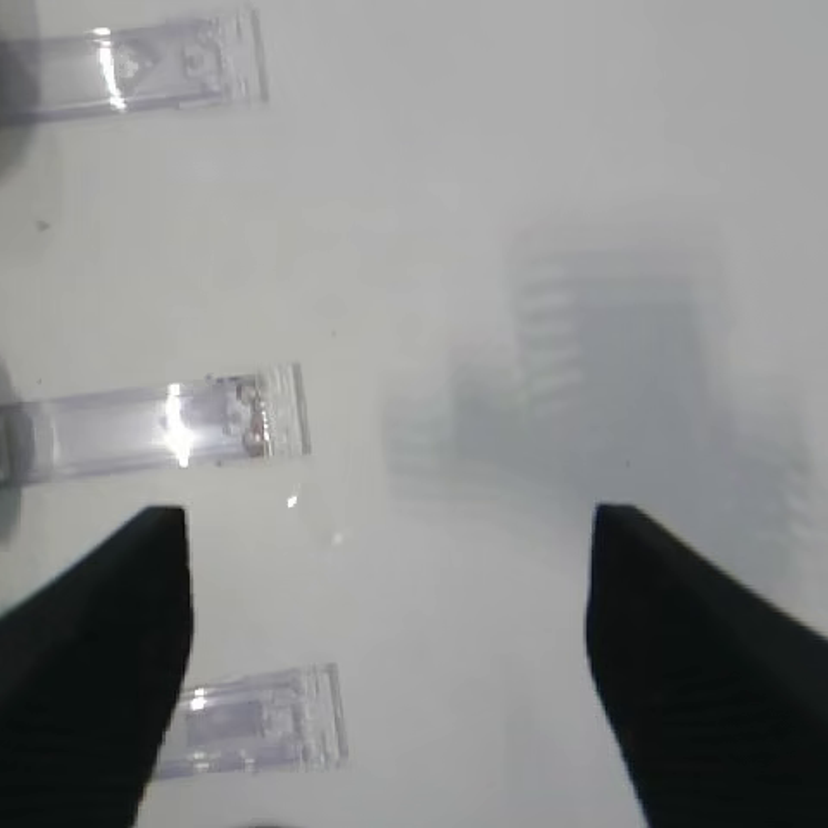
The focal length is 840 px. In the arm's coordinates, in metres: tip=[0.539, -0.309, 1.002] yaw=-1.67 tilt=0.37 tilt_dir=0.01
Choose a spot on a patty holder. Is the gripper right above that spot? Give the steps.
Patty holder: pixel (109, 433)
Where the gripper would land: (407, 441)
Gap right in the picture ≈ -0.122 m
Gap up in the picture ≈ 0.003 m
Picture right, in the arm's axes = (cos(yaw), sin(yaw)) = (cos(-1.67), sin(-1.67)) = (-0.099, -0.995)
Picture up, in the arm's axes = (-sin(yaw), cos(yaw)) = (0.995, -0.099)
Move = gap right * picture right + gap up * picture up = -0.122 * (-0.099, -0.995) + 0.003 * (0.995, -0.099) = (0.015, 0.121) m
New position = tip + move = (0.539, -0.309) + (0.015, 0.121) = (0.554, -0.188) m
Distance to move = sqrt(0.015^2 + 0.121^2) = 0.122 m
Lined up (within 0.02 m)? 0.122 >= 0.02, so no
